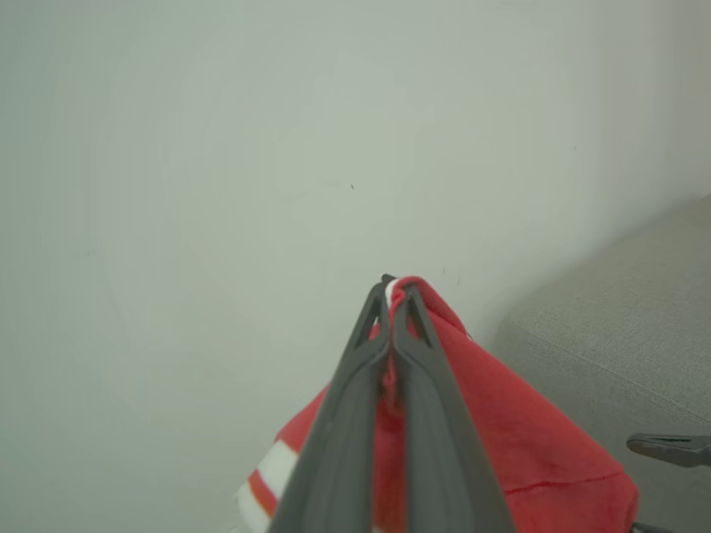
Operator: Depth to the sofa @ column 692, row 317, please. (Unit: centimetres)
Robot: Somewhere near 44.6 centimetres.
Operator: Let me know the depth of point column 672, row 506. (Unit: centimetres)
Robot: Somewhere near 37.0 centimetres.
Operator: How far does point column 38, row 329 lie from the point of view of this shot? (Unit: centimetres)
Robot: Roughly 45.0 centimetres.
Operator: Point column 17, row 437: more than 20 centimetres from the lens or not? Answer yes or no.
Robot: Yes.
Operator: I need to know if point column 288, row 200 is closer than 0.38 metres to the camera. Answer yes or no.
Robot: No.
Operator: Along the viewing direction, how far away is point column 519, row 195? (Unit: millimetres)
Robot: It's about 741 millimetres away.
